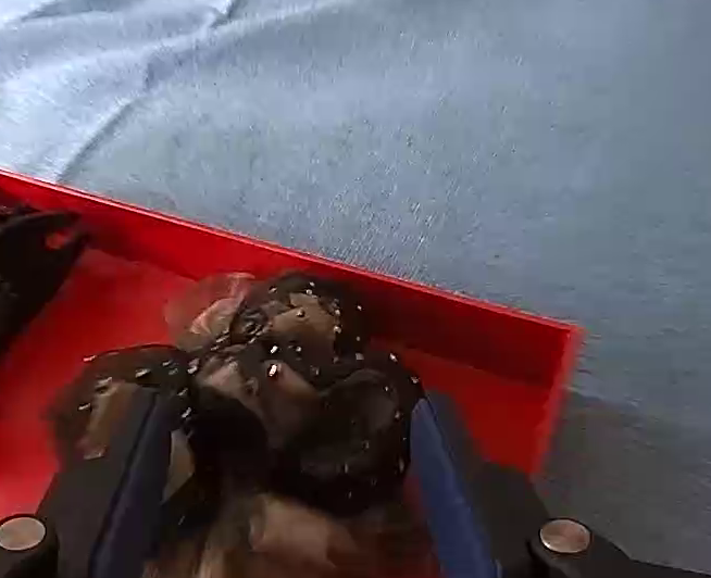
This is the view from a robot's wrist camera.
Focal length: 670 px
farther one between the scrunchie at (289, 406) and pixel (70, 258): Pixel (70, 258).
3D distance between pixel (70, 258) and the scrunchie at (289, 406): 5.1 in.
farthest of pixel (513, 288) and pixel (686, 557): Pixel (513, 288).
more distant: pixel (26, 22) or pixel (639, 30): Pixel (26, 22).
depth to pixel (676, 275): 7.7 in.
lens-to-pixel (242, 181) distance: 9.8 in.
